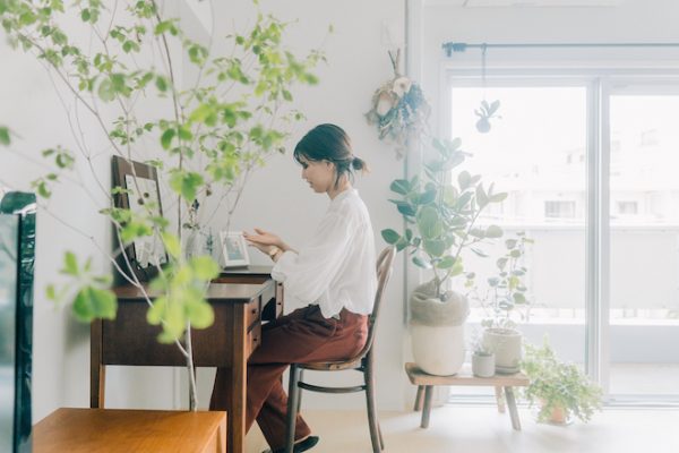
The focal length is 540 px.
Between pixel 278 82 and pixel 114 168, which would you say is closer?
pixel 278 82

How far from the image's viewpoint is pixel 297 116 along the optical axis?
6.18ft

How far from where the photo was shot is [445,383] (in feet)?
8.75

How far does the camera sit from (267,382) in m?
2.03

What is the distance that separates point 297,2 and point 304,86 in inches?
18.4

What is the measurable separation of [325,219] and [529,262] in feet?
5.63

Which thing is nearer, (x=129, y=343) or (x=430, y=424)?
(x=129, y=343)

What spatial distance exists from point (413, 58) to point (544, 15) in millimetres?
838

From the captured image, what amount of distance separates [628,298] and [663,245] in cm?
38

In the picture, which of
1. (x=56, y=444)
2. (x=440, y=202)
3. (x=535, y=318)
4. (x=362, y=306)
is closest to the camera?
(x=56, y=444)

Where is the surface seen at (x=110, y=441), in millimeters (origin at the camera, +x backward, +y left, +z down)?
(-1176, 501, 469)

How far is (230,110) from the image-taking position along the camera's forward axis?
876 millimetres

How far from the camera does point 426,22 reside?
3.12m

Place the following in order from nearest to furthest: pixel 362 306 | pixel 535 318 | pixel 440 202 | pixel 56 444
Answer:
pixel 56 444, pixel 362 306, pixel 440 202, pixel 535 318

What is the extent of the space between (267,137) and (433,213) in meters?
1.72

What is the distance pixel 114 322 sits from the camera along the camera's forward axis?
5.50 feet

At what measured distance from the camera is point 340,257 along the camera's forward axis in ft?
6.48

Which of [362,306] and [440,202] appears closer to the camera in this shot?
[362,306]

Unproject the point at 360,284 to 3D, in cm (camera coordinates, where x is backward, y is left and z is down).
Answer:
(-206, -8, 22)

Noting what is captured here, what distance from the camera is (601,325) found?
124 inches

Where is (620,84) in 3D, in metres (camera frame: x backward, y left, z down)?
(-3.15, -1.65, -0.83)

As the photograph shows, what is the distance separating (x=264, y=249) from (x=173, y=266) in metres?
1.38

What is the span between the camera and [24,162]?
1402 mm
